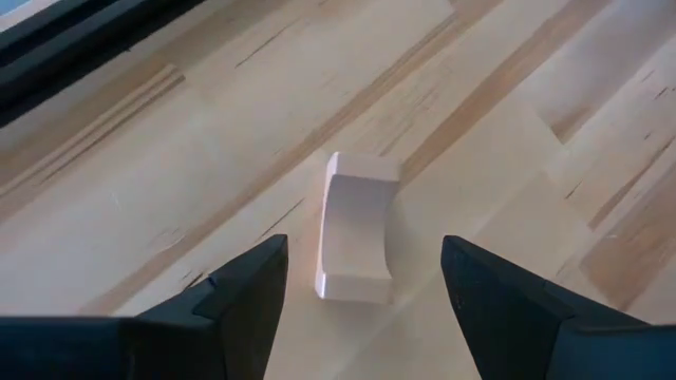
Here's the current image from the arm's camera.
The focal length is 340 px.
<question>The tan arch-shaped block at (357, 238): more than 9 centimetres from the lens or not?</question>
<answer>Yes.</answer>
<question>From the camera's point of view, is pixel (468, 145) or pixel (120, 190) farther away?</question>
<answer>Pixel (468, 145).</answer>
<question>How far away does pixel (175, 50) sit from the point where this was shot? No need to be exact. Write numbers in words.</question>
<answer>Seventeen centimetres.</answer>
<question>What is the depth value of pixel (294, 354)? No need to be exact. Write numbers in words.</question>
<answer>Sixteen centimetres.</answer>
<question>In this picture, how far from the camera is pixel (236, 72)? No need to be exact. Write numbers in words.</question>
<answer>Seventeen centimetres.</answer>
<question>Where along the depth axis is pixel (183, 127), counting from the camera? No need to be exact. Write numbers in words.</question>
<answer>Seventeen centimetres.</answer>
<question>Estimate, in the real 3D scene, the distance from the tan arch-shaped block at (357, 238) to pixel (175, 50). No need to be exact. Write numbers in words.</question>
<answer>Thirteen centimetres.</answer>
